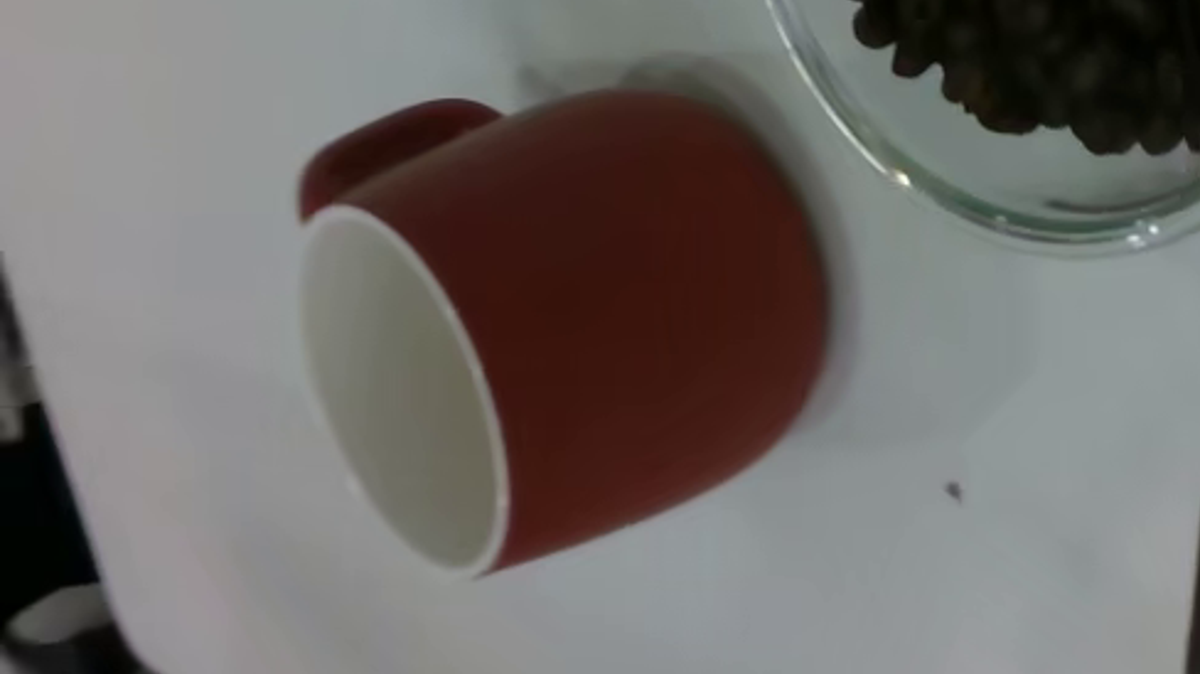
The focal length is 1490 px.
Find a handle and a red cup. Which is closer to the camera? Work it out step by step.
Handle: pixel (375, 148), depth ≈ 35.2 cm
Red cup: pixel (566, 296), depth ≈ 27.9 cm
Compare the depths: 27.9 < 35.2
Closer to the camera: red cup
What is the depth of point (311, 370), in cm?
32.5
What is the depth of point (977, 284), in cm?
29.8
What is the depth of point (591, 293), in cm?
28.2
